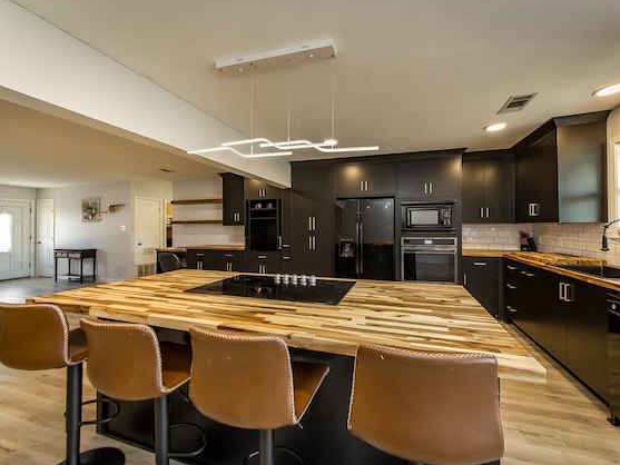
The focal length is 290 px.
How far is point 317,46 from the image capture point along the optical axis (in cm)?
169

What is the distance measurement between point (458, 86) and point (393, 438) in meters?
2.37

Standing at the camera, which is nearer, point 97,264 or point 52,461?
point 52,461

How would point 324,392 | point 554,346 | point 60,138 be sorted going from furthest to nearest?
point 60,138, point 554,346, point 324,392

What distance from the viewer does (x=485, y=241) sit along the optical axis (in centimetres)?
428

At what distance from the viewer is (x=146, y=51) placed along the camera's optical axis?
1.82 meters

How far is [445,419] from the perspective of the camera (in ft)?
2.68

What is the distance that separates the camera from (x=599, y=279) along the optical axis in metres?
1.93

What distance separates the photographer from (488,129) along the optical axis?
10.2ft

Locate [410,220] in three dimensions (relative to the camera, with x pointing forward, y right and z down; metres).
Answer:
(3.99, 1.41, -0.17)

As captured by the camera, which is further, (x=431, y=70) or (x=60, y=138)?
(x=60, y=138)

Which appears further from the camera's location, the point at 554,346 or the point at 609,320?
the point at 554,346

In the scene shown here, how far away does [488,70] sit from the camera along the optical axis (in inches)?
77.1

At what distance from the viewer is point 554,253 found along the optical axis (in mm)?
3420

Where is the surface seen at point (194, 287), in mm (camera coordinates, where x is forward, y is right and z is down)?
(2036, -797, 381)

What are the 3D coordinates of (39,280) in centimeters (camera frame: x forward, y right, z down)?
(733, -660, 118)

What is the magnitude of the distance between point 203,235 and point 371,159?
150 inches

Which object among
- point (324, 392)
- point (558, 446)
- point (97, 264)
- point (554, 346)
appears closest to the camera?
point (324, 392)

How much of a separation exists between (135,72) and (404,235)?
11.2 feet

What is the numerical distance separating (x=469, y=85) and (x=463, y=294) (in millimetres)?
1587

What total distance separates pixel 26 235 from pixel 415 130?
9.72 meters

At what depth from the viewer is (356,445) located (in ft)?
4.23

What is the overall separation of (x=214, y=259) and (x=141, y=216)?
310 centimetres
